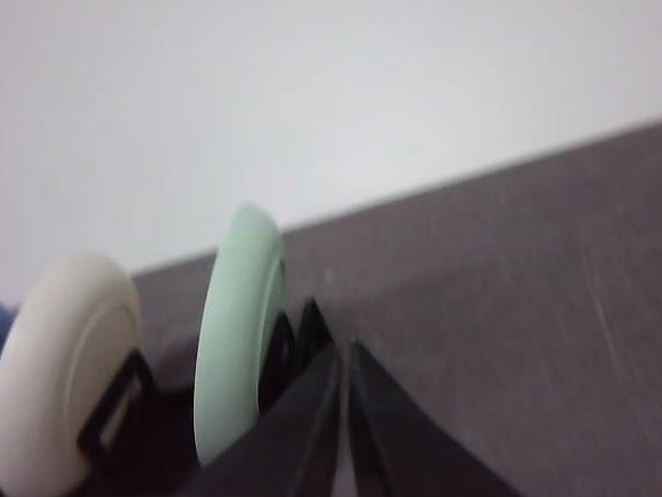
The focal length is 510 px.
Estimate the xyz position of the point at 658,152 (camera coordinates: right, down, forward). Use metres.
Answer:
(0.398, -0.117, 0.619)

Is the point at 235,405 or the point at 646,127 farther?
the point at 646,127

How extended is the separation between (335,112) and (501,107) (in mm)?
230

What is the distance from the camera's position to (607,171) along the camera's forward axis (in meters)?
0.616

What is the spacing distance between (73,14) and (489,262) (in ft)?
2.013

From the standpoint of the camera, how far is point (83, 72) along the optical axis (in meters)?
0.714

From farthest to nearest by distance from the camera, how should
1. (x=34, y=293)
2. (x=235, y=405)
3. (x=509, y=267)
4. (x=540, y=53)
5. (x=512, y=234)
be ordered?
(x=540, y=53) > (x=512, y=234) > (x=509, y=267) > (x=34, y=293) > (x=235, y=405)

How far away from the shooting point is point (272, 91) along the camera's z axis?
0.712 metres

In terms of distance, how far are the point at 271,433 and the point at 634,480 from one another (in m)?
0.301

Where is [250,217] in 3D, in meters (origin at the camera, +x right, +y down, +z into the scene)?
(-0.055, -0.022, 0.354)

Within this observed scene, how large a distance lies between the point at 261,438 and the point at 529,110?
719mm

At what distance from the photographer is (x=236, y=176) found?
0.774 metres

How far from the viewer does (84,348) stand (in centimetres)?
38.0

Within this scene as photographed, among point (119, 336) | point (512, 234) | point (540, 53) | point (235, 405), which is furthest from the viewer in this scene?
point (540, 53)

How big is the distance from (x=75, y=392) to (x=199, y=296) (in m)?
0.318

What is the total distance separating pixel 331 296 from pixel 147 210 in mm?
382

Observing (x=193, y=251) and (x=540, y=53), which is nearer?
(x=540, y=53)

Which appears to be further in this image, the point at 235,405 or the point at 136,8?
the point at 136,8

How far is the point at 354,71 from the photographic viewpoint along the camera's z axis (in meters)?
0.692

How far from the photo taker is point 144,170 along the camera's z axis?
77.8 centimetres

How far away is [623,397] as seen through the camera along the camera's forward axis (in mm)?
347

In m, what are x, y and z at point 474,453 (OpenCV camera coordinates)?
(0.097, 0.138, 0.350)

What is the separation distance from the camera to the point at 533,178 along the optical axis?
2.184ft
